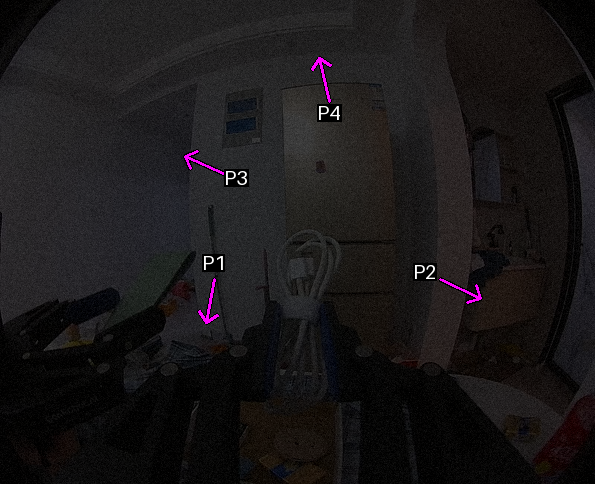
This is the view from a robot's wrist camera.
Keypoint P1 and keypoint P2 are 2.1 m apart.
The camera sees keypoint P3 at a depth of 3.3 m.
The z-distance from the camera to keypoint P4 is 1.4 m.
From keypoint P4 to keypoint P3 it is 2.8 m.
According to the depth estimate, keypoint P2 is 1.0 m from the camera.
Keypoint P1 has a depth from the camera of 1.9 m.
